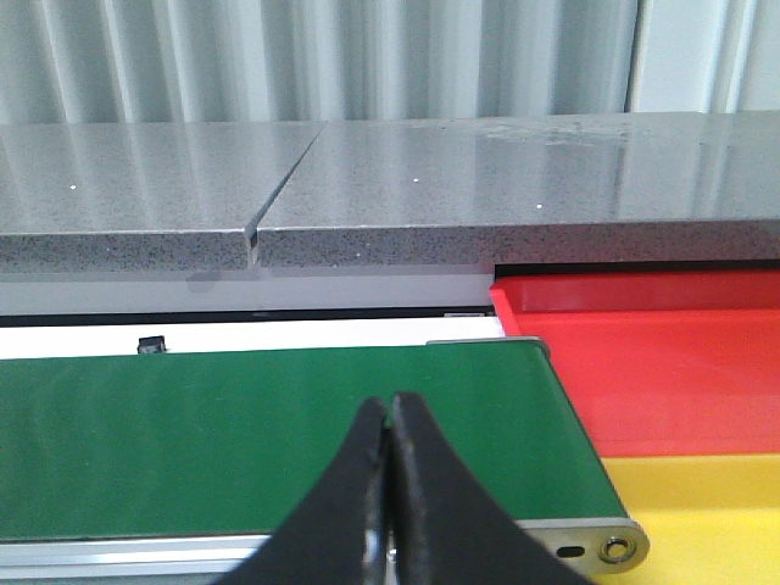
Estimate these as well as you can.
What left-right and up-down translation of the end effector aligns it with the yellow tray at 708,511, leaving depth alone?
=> 17.6 cm right, 17.0 cm down.
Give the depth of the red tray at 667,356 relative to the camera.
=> 49.4 cm.
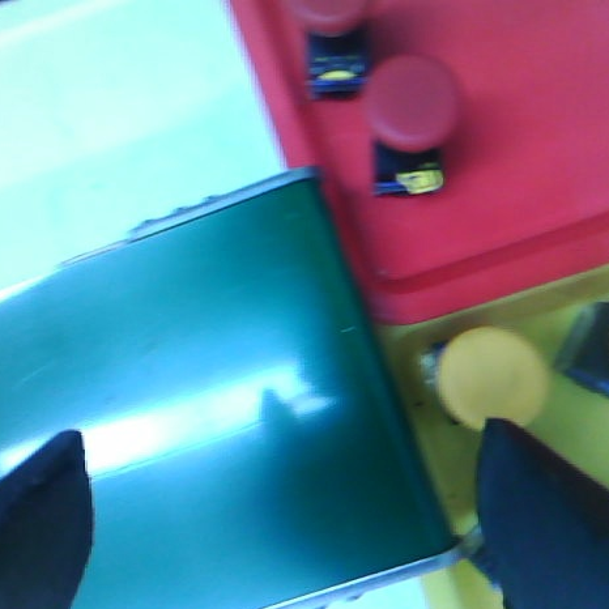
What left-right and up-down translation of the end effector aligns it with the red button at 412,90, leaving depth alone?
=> 4.5 cm right, 5.9 cm up.
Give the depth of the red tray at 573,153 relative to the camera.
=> 30.8 cm.
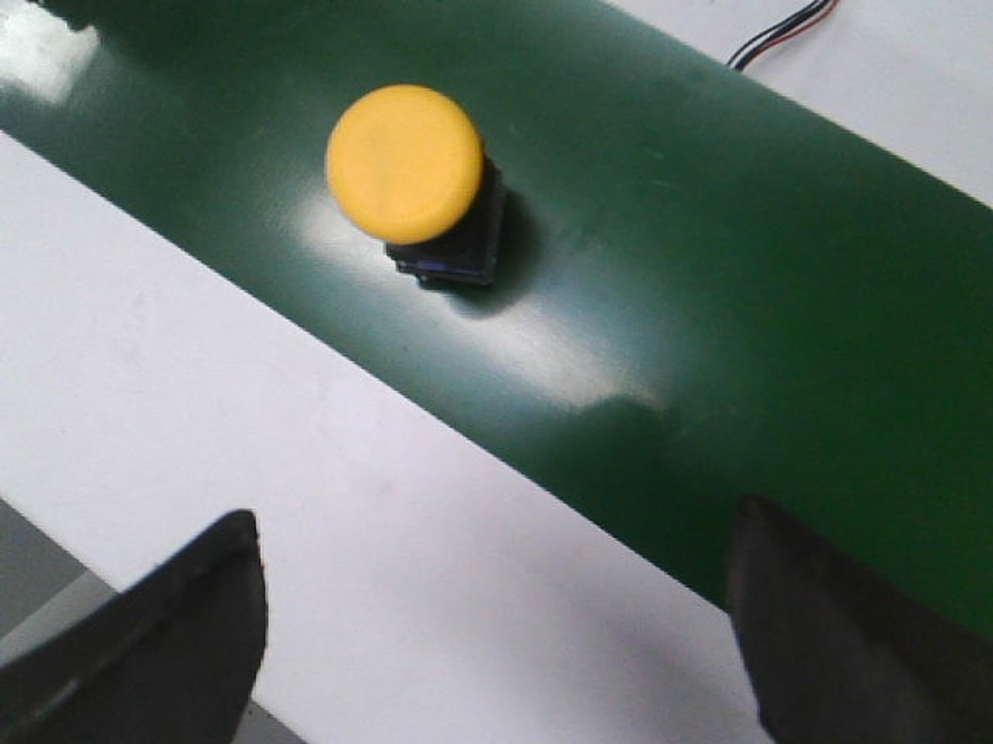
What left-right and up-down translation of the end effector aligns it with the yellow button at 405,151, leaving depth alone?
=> 2.4 cm left, 5.2 cm up.
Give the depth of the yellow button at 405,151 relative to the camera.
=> 18.2 cm.
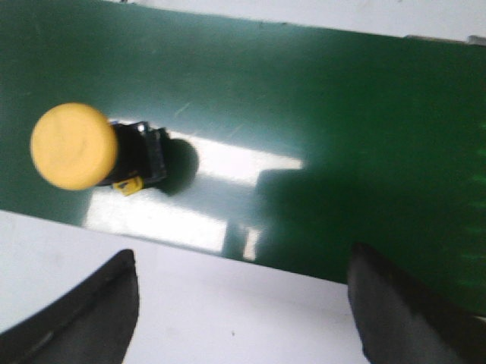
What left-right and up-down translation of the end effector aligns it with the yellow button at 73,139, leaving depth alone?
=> 7.1 cm left, 3.0 cm up.
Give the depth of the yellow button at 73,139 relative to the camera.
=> 15.1 cm.
